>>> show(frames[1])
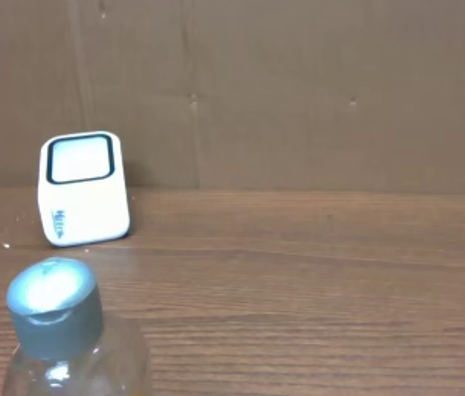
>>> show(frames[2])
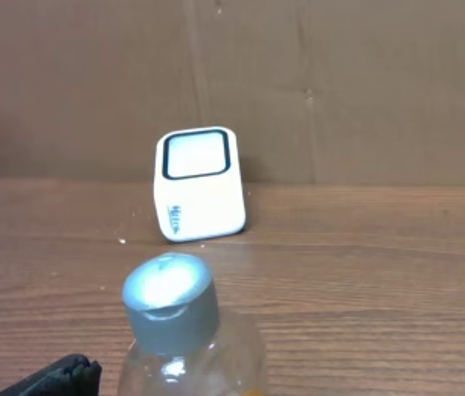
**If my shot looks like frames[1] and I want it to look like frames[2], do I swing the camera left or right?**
left

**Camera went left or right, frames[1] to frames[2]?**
left

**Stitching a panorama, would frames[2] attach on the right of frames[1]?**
no

